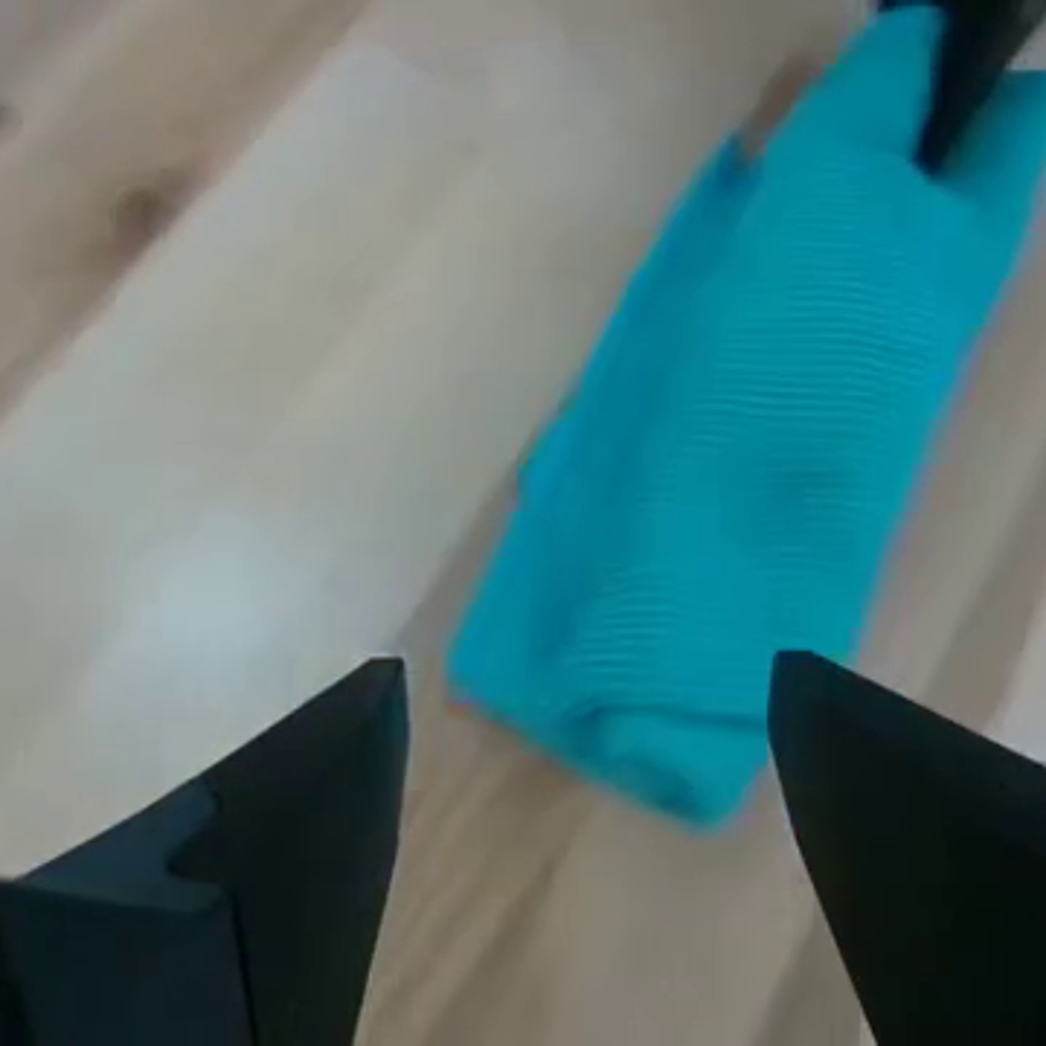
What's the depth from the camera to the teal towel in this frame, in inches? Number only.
7

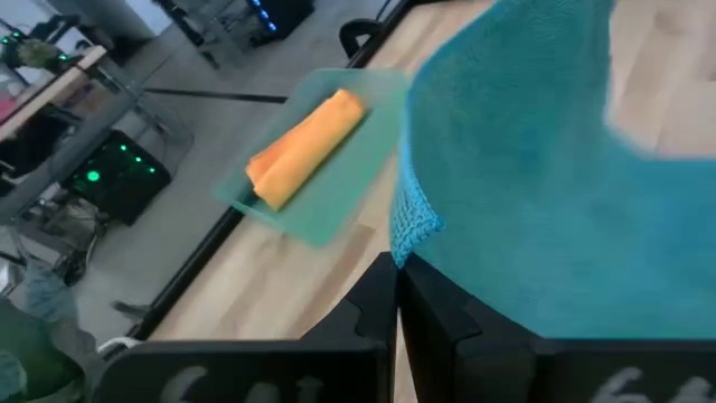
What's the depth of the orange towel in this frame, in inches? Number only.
19

